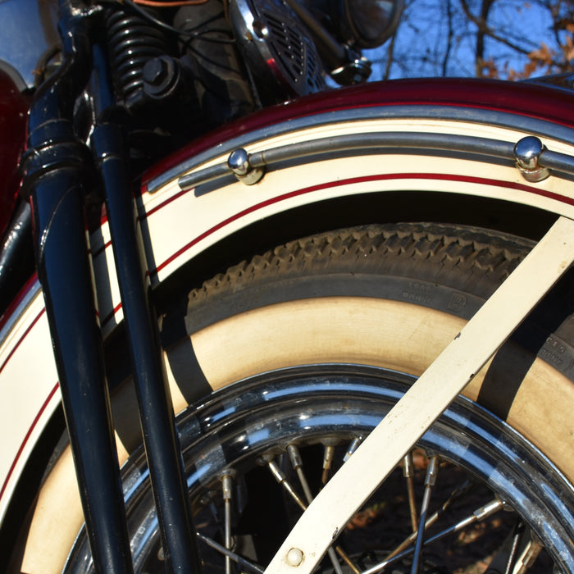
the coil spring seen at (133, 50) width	0.04 m.
